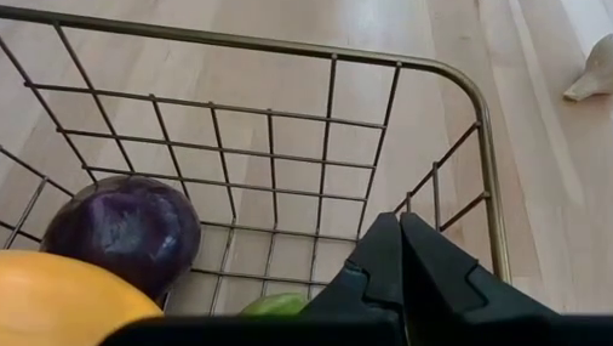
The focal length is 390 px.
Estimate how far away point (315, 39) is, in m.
0.333
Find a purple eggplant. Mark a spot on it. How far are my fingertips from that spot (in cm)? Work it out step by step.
Where the fingertips would meet: at (394, 241), depth ≈ 10.9 cm
Purple eggplant: at (124, 227), depth ≈ 17.4 cm
Forward = object depth - fingertip depth = 17.4 - 10.9 = 6.5 cm
Right of the fingertips ≈ -11.4 cm
Down from the fingertips ≈ 0.5 cm
Straight-line distance = √(forward² + right² + down²) = √(6.5² + (-11.4)² + 0.5²) = 13.1 cm
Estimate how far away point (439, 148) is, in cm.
28.5
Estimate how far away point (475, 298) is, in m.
0.062
